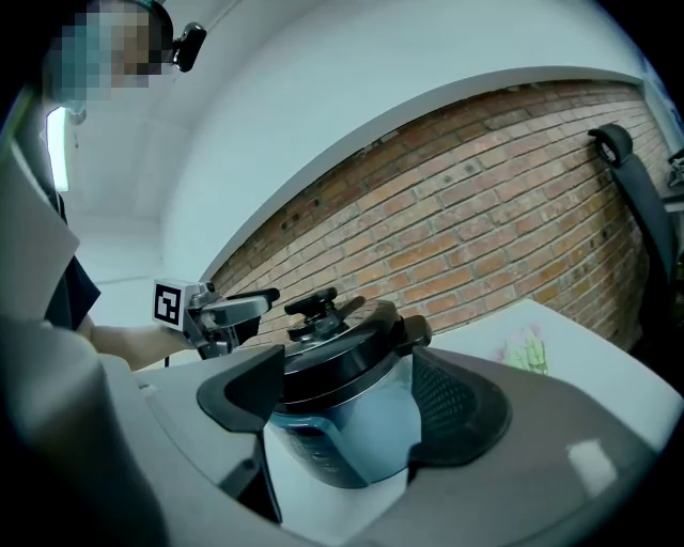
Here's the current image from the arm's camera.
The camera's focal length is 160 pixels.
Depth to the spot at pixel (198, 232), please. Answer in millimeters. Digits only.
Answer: 862
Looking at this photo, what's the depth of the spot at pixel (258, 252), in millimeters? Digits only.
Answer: 787
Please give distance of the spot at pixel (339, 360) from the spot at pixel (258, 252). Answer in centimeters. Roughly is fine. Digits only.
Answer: 80
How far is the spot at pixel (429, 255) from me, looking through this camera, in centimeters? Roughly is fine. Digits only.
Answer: 47
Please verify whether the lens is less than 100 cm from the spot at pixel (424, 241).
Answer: Yes
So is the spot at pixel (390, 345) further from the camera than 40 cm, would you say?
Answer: No
